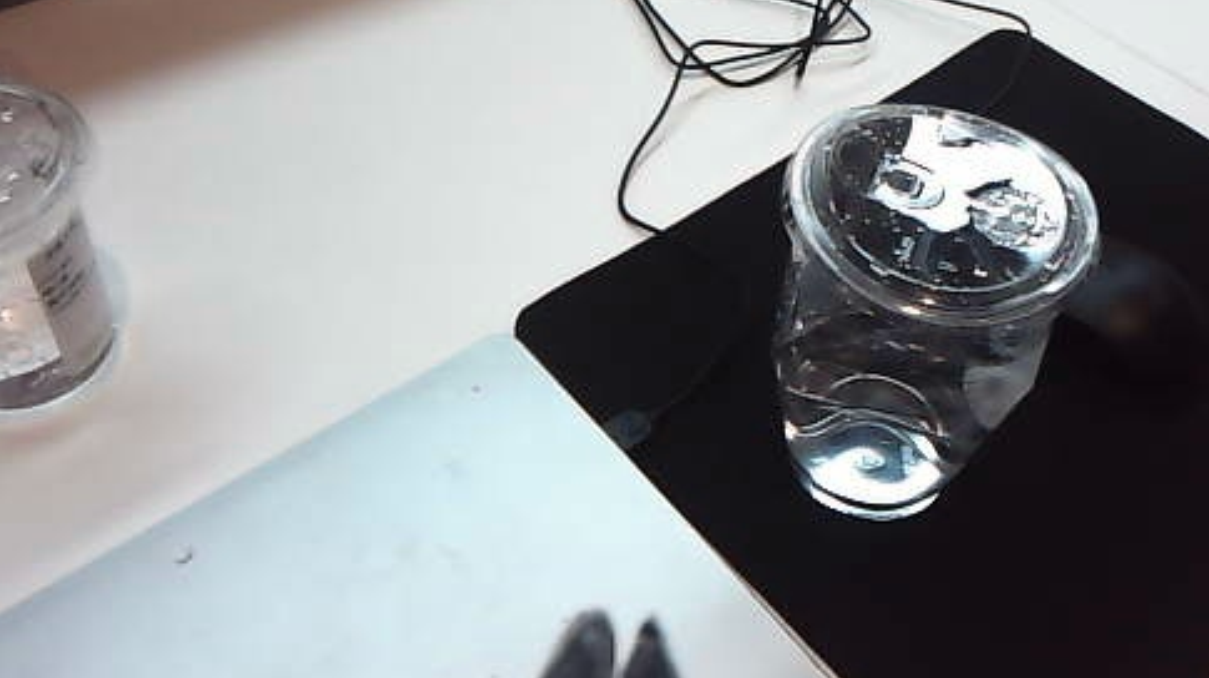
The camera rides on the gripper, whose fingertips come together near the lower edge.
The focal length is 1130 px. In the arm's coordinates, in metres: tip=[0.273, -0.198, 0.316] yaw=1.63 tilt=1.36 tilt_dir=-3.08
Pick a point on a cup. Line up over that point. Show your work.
Cup: pixel (941, 228)
Spot straight below the gripper: below the picture
Offset right in the picture ≈ 0.075 m
Offset up in the picture ≈ 0.211 m
Picture right, in the arm's axes = (cos(yaw), sin(yaw)) = (cos(1.63), sin(1.63)) = (-0.059, 0.998)
Picture up, in the arm's axes = (-sin(yaw), cos(yaw)) = (-0.998, -0.059)
Move = offset right × picture right + offset up × picture up = 0.075 × (-0.059, 0.998) + 0.211 × (-0.998, -0.059) = (-0.215, 0.062) m
New position = tip + move = (0.273, -0.198) + (-0.215, 0.062) = (0.058, -0.136) m
Length of the move = √((-0.215)² + 0.062²) = 0.224 m
Lined up to begin with (within 0.02 m)? 0.224 ≥ 0.02, so no
